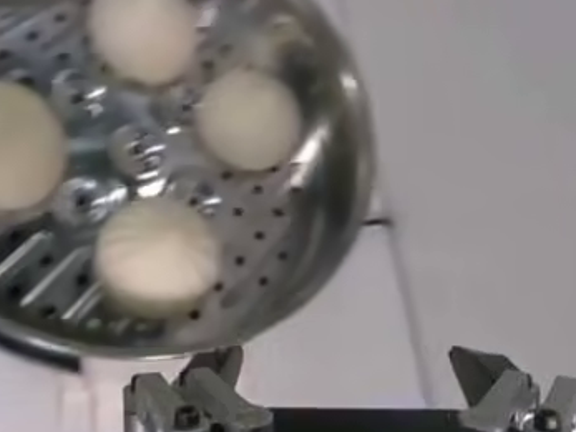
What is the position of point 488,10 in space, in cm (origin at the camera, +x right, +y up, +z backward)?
(20.5, 20.9, -54.5)

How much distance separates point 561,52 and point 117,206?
17.55 inches

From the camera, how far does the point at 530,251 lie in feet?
1.732

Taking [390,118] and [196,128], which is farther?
[390,118]

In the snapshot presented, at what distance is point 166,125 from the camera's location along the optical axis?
1.321ft

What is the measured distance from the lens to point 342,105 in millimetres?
378

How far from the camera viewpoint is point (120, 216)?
359mm

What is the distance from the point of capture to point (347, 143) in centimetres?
37.7

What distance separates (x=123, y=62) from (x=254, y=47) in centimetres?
11.3

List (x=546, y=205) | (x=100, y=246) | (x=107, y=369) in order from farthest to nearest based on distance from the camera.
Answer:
(x=546, y=205)
(x=100, y=246)
(x=107, y=369)

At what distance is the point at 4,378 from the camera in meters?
0.434

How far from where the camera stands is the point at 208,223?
384 millimetres

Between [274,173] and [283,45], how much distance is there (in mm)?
99

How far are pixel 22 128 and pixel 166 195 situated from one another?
98 millimetres

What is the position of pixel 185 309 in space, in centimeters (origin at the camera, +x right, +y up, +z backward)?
(-6.7, -6.2, -36.0)

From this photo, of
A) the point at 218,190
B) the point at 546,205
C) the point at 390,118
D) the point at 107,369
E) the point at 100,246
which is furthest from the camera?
the point at 390,118

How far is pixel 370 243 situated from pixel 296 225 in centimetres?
21.3

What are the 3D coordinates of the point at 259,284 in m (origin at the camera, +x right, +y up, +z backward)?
(-0.020, -0.049, -0.388)

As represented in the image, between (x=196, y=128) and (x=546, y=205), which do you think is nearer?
(x=196, y=128)

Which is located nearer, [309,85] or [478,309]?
[309,85]

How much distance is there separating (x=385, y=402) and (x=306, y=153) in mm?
282

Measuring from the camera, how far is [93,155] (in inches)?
14.69

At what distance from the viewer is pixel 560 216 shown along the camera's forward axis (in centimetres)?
52.3
